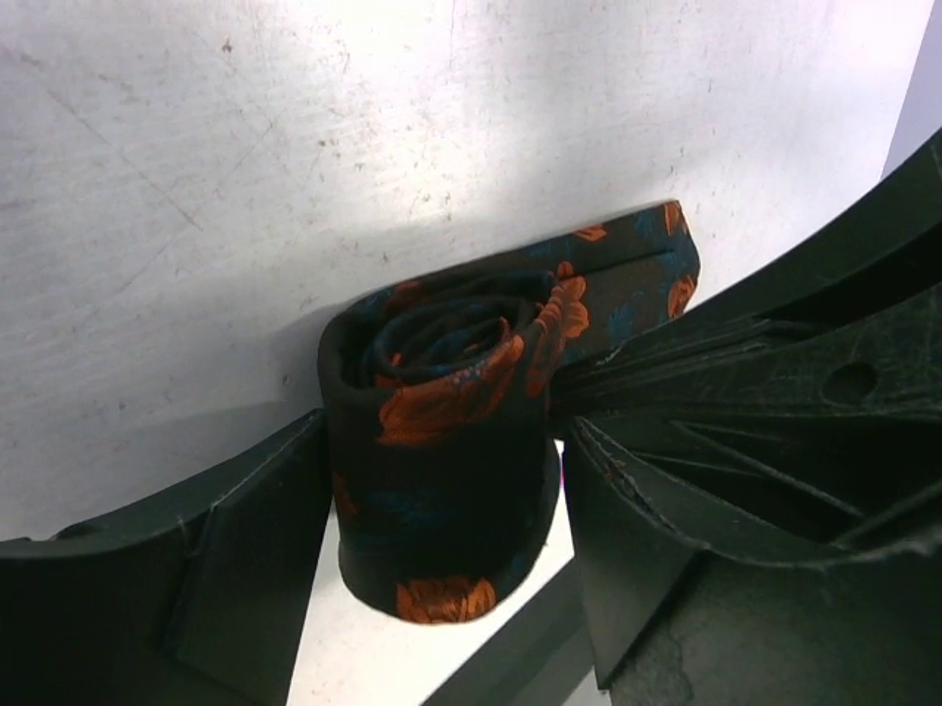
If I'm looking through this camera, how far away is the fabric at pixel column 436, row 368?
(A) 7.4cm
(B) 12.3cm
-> B
